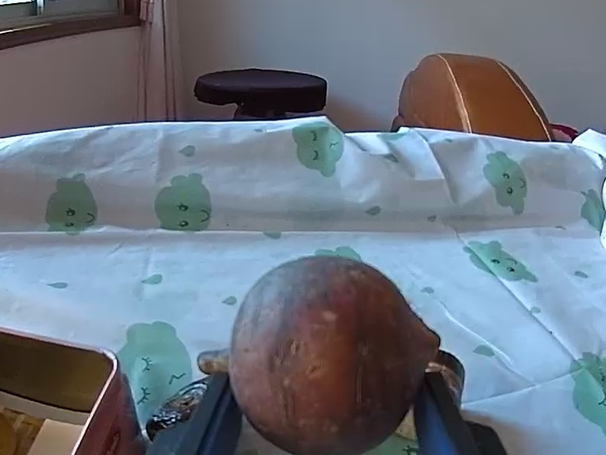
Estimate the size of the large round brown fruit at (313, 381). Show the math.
Physical size ≈ 4.5 cm
Opposite edges: (281, 448), (369, 266)
Apparent size = √((369 - 281)² + (448 - 266)²) = 202 px
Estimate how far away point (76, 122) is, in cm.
166.9
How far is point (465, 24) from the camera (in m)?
2.17
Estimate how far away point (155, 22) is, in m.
1.97
